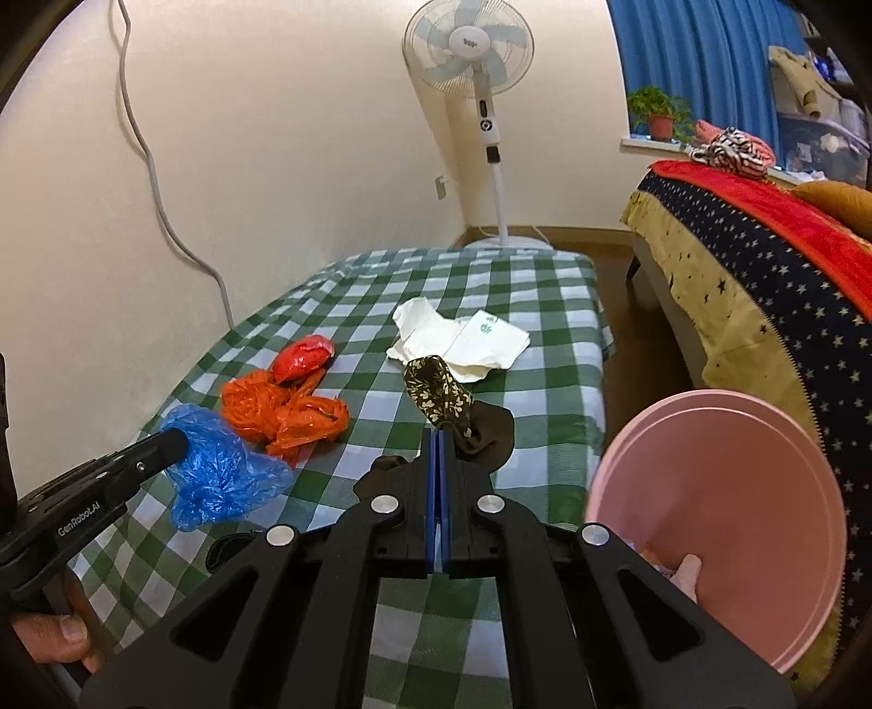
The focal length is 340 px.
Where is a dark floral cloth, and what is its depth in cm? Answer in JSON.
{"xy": [439, 390], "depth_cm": 13.5}
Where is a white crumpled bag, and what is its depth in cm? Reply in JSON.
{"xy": [464, 338], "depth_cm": 30.3}
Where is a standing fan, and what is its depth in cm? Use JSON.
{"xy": [486, 111], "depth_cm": 97.2}
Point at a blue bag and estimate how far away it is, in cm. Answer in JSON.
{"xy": [218, 475], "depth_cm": 15.1}
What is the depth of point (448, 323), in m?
0.353
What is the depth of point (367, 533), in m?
0.066
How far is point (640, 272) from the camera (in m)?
1.111
